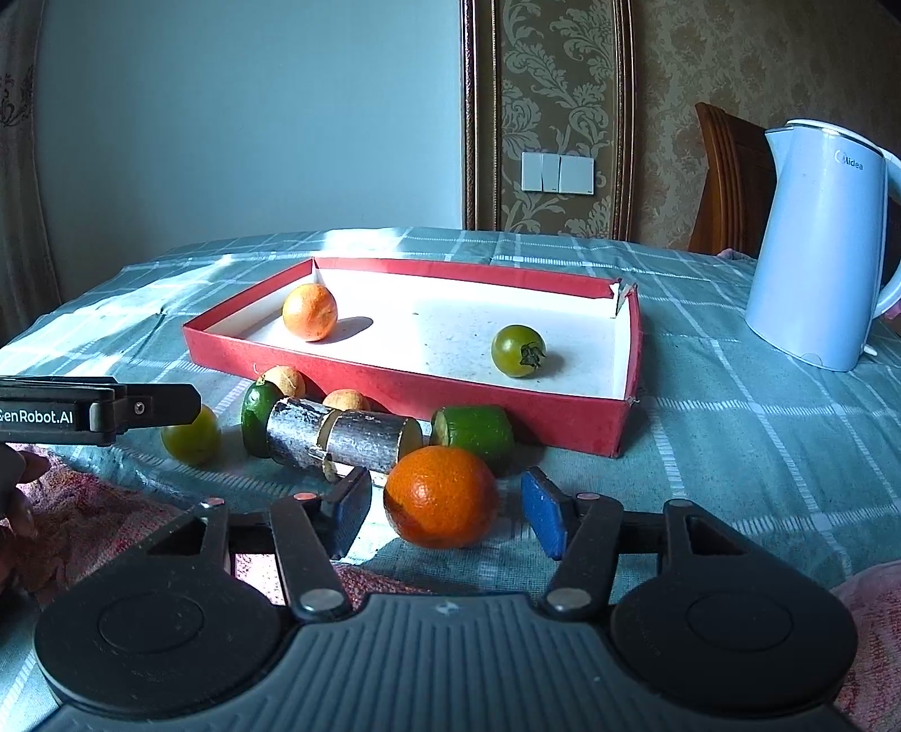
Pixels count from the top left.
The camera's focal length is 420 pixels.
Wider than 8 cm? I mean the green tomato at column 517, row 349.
no
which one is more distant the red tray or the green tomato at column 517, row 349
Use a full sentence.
Of the pair the red tray and the green tomato at column 517, row 349, the one farther out is the red tray.
